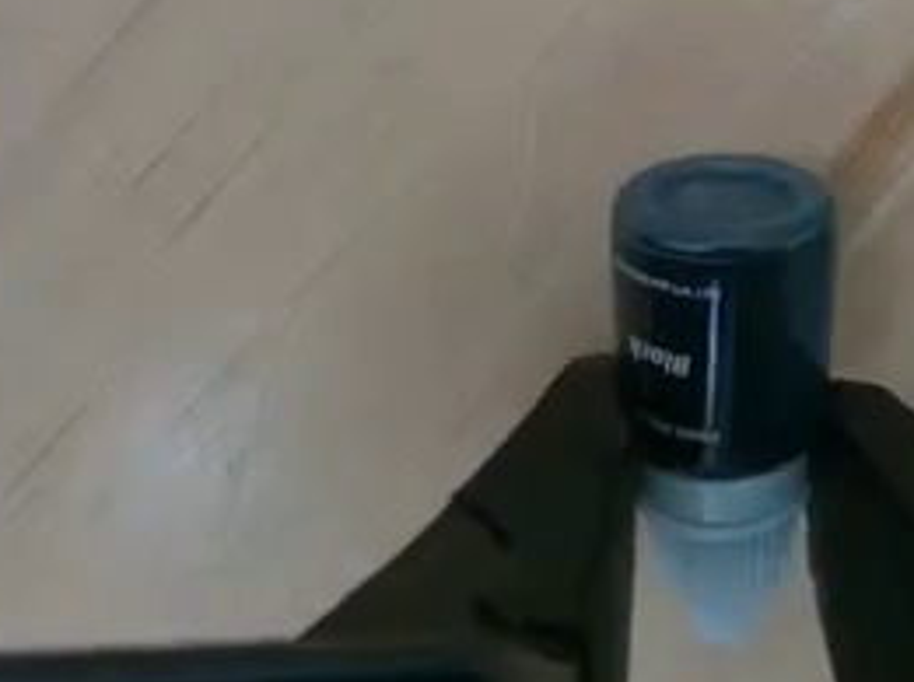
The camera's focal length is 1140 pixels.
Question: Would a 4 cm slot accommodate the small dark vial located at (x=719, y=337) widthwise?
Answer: yes

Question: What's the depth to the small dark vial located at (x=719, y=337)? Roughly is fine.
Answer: around 9 cm

